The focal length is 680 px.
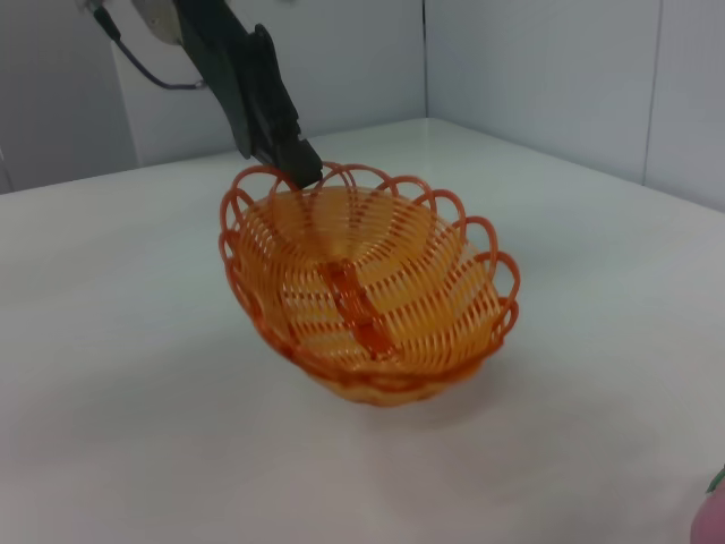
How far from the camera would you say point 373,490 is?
12.10 inches

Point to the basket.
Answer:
(363, 290)

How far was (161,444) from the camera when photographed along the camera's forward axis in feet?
1.14

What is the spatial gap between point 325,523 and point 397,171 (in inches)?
20.13

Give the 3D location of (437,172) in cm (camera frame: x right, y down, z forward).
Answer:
(7.3, -10.8, 73.8)

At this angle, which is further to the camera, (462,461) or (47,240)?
(47,240)

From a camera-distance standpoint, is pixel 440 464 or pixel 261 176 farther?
pixel 261 176

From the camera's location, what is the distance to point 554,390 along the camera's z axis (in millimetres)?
364

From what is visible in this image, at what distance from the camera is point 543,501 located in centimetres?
29.4

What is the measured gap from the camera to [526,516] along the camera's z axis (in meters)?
0.29

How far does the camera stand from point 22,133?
3.853ft

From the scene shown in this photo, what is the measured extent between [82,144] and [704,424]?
112.9 cm

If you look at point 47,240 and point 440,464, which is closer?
point 440,464

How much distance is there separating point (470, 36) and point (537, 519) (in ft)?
2.31

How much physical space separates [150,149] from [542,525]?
0.74m

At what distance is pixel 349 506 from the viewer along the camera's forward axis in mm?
300

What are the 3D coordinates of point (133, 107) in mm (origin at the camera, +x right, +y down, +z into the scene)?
(-293, -206, 855)

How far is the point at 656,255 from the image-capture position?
1.660 feet
